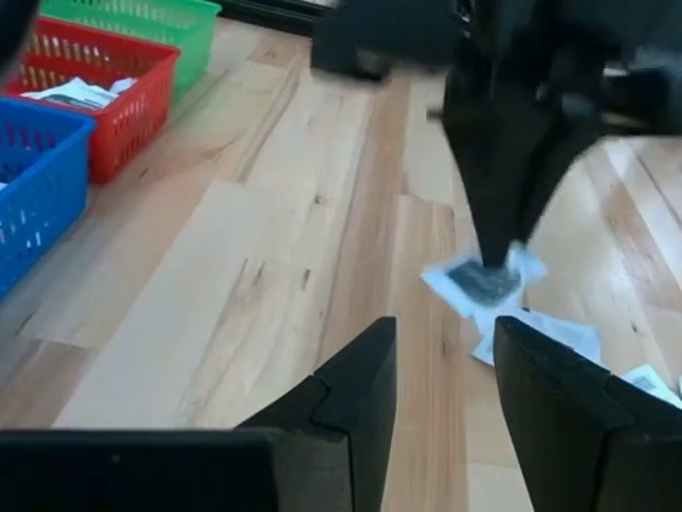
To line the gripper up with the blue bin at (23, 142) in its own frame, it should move 22.3 centimetres left and 3.0 centimetres up.
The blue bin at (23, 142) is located 27.8 centimetres from the end effector's fingertips.
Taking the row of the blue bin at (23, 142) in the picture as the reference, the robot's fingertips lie below it.
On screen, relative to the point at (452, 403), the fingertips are higher.
